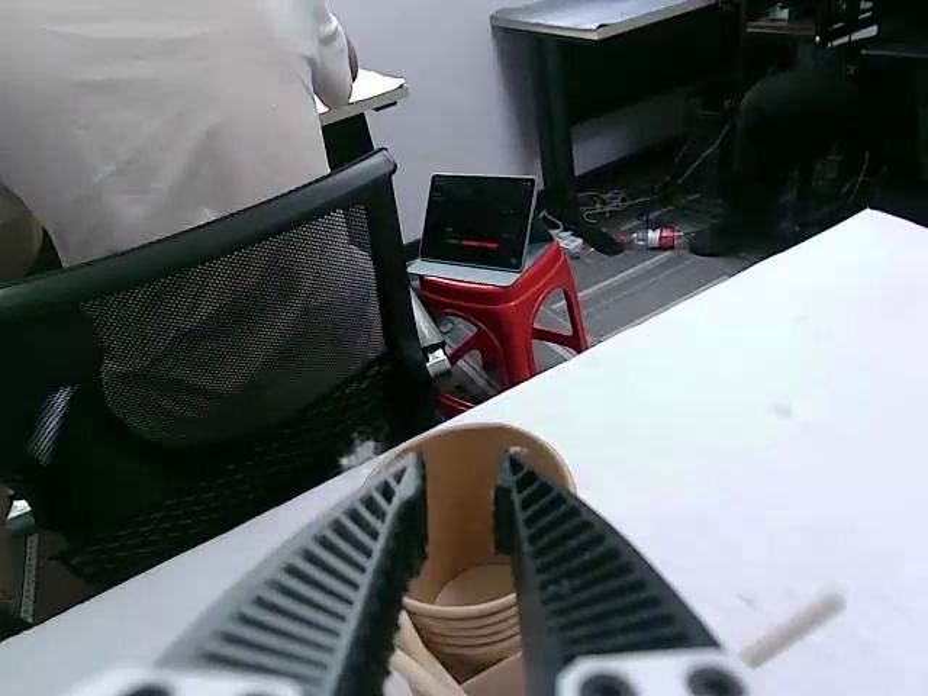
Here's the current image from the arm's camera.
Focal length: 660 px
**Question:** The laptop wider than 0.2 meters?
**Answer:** yes

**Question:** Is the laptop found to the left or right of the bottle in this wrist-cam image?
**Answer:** left

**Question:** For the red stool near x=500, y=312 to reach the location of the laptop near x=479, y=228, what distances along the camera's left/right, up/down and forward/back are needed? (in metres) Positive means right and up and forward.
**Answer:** -0.036, 0.157, 0.059

